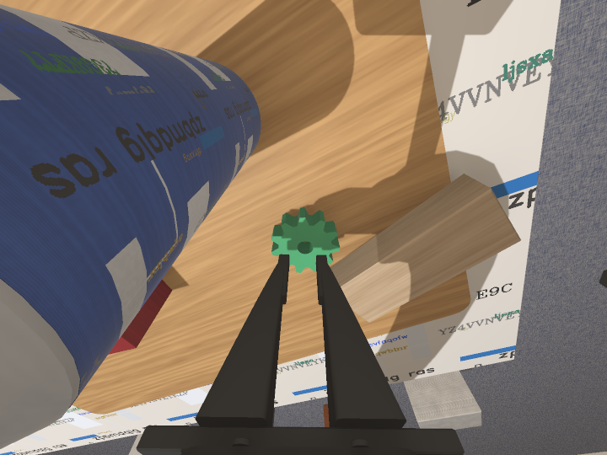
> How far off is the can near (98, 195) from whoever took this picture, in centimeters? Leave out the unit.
2.5
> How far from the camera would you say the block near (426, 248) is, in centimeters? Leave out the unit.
14.5
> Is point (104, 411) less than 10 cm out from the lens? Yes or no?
no
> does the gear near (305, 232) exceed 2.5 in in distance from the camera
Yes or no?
yes
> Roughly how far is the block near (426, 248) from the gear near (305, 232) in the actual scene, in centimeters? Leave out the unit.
7.9
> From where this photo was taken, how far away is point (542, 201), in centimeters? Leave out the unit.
84.8
